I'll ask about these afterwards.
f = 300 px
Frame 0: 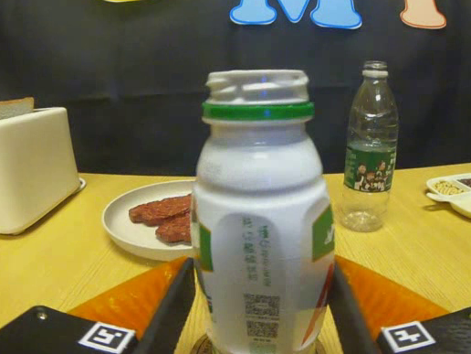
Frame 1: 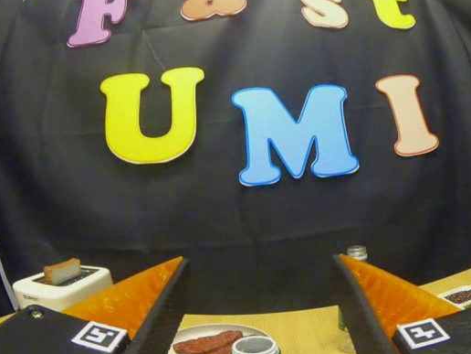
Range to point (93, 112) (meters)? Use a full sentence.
The distance between the lens and point (93, 112) is 0.764 m.
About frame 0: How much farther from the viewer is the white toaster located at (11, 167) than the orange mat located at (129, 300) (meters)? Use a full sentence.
Compared with the orange mat located at (129, 300), the white toaster located at (11, 167) is farther from the lens by 0.176 m.
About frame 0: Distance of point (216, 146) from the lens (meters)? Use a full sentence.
The camera is separated from point (216, 146) by 0.099 m.
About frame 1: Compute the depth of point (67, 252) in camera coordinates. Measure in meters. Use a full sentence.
The z-distance from the camera to point (67, 252) is 0.735 m.
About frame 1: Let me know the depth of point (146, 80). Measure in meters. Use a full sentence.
The range from the camera to point (146, 80) is 0.772 m.
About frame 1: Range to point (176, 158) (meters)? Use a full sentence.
Point (176, 158) is at a depth of 0.752 m.
